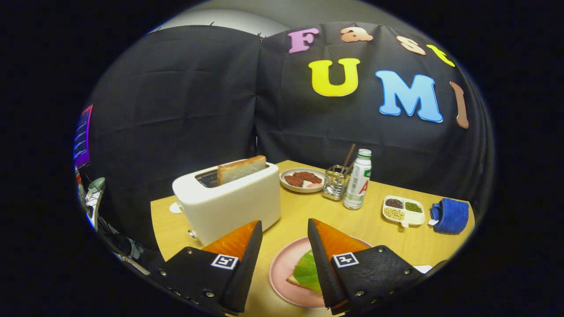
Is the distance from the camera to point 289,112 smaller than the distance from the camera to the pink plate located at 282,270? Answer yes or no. no
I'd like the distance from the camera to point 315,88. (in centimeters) approximately 73.4 centimeters
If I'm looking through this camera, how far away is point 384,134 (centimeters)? approximately 57.0 centimeters
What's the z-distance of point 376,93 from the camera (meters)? approximately 0.540 meters
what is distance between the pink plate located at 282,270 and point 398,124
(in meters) approximately 0.770 meters
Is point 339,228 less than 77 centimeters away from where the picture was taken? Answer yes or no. yes
